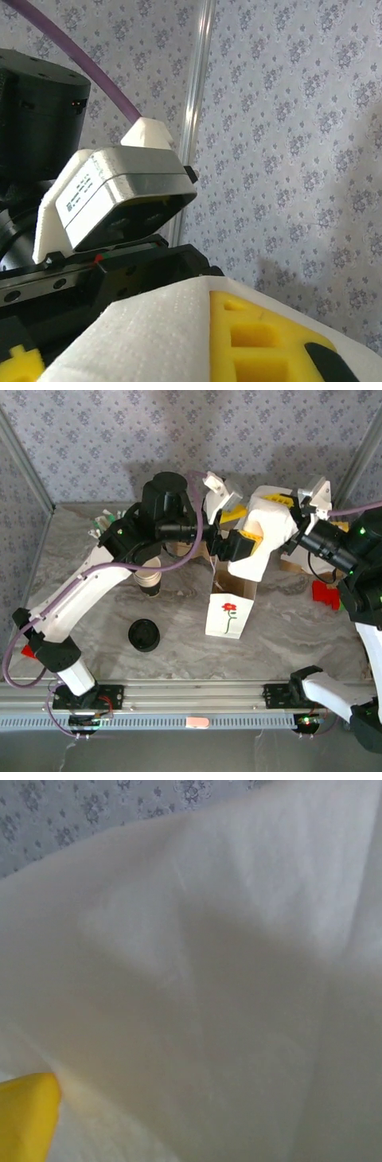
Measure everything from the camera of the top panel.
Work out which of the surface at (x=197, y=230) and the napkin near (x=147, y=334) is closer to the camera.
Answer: napkin near (x=147, y=334)
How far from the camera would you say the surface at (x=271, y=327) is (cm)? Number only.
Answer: 7.0
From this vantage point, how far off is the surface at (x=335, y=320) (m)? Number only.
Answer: 0.662
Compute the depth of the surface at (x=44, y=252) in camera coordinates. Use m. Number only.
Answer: 0.144
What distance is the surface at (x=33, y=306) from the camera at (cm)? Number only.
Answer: 14.1
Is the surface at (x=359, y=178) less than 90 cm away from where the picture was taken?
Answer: yes
